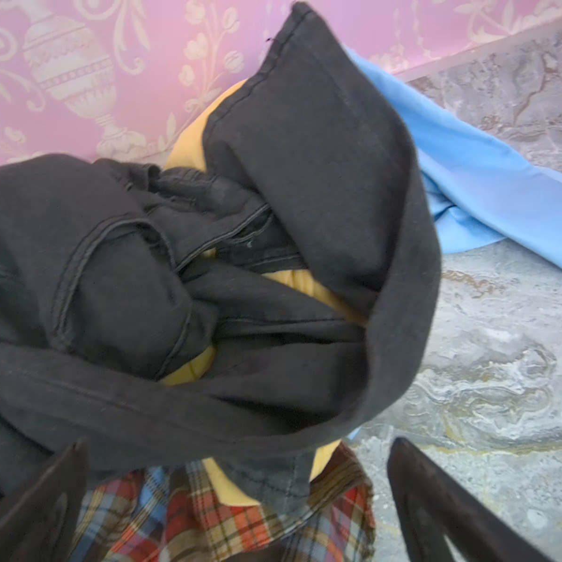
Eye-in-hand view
> How far forward along the approach axis does the black garment at (132, 292) sit relative to the gripper's fingertips, in centimetres? Answer in a sentence.
Ignoring sideways offset, the black garment at (132, 292) is ahead of the fingertips along the tool axis by 9.8 cm.
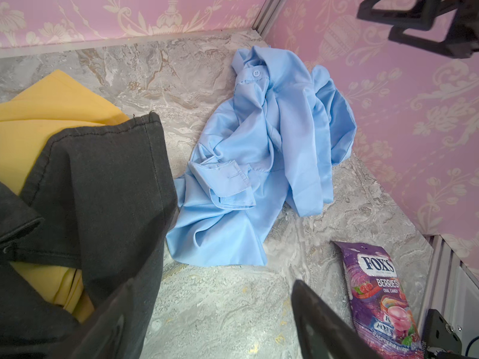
> How far forward along the approach axis does the yellow cloth at (30, 124) sit relative to the gripper's fingertips, in centimetres? Answer in a sentence.
Ignoring sideways offset, the yellow cloth at (30, 124) is ahead of the fingertips along the tool axis by 14.4 cm.
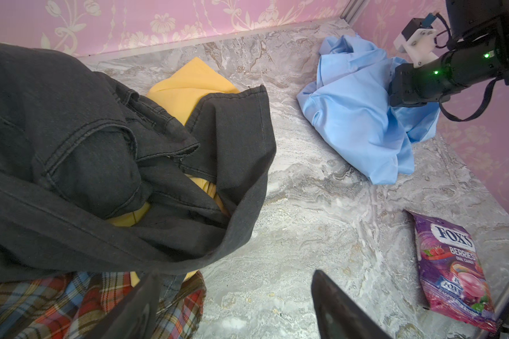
> How far forward along the approach axis does the plaid cloth at (50, 305) sit relative to the gripper's fingertips, in centimetres? Answer in a sentence.
Ignoring sideways offset, the plaid cloth at (50, 305) is ahead of the fingertips along the tool axis by 4.5 cm.
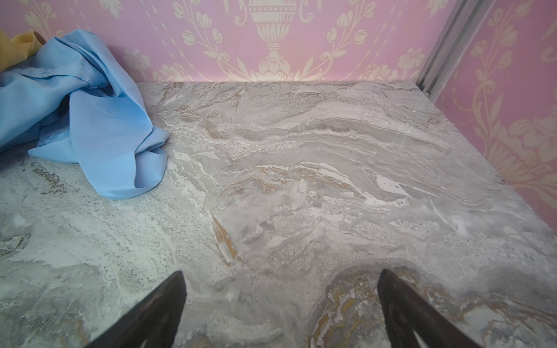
> How far forward along the approach axis does the cloth at (90, 114) sit relative to the gripper's fingertips, in centimetres? Answer in a sentence.
Ignoring sideways offset, the cloth at (90, 114) is ahead of the fingertips along the tool axis by 20.1 cm.
